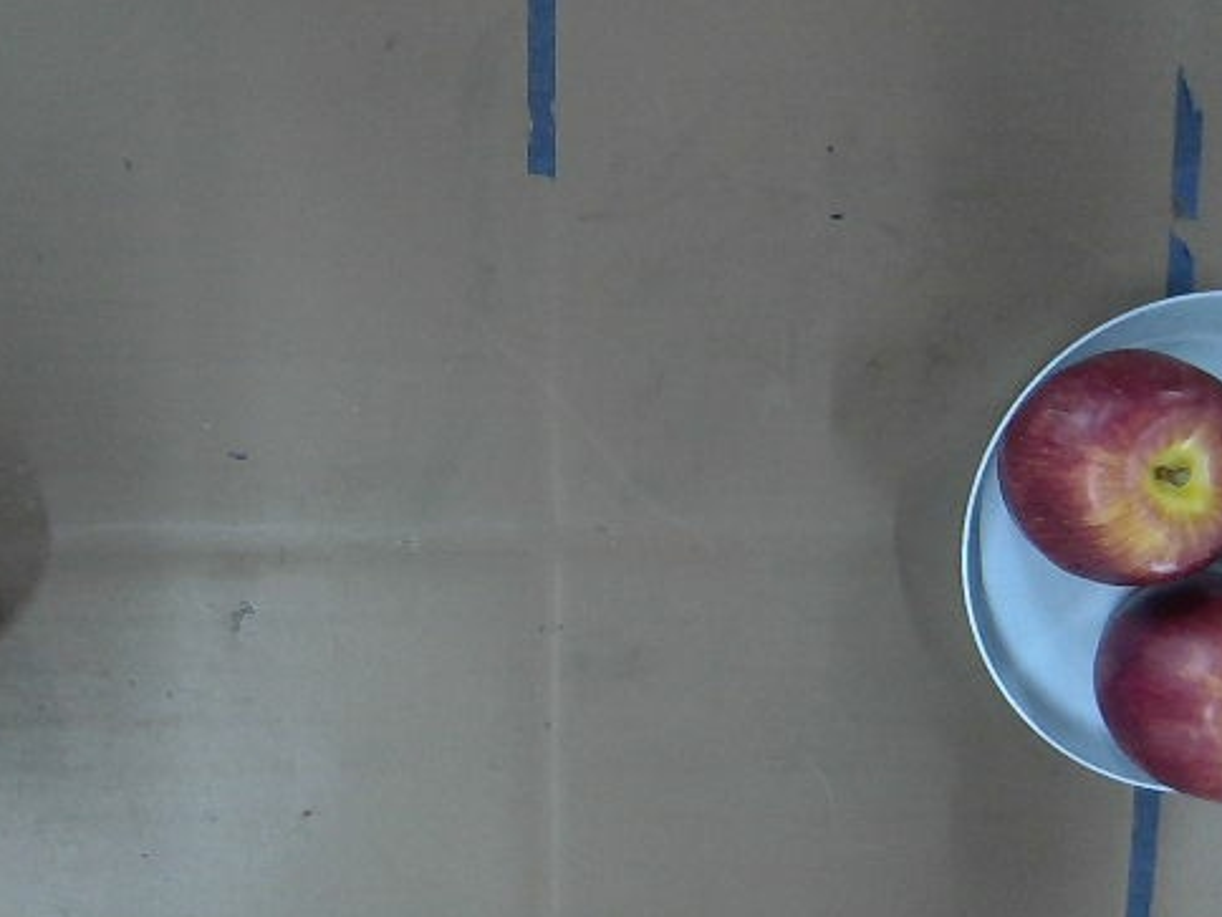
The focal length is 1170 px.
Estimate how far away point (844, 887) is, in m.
0.46
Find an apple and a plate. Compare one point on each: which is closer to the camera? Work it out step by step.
Apple: pixel (1134, 458), depth: about 37.0 cm
Plate: pixel (1038, 617), depth: about 44.1 cm
Comparison: 37.0 < 44.1
Closer to the camera: apple
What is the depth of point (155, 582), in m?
0.45
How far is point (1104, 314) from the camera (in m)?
0.43
